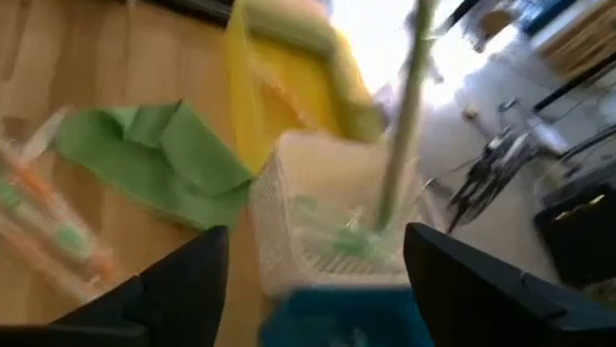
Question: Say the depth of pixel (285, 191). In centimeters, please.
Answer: About 34 centimeters.

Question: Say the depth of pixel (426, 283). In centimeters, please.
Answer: About 9 centimeters.

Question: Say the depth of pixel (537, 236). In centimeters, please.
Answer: About 257 centimeters.

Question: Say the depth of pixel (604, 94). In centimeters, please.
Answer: About 395 centimeters.

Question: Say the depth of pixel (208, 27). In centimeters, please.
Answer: About 53 centimeters.

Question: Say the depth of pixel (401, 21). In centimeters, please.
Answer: About 326 centimeters.

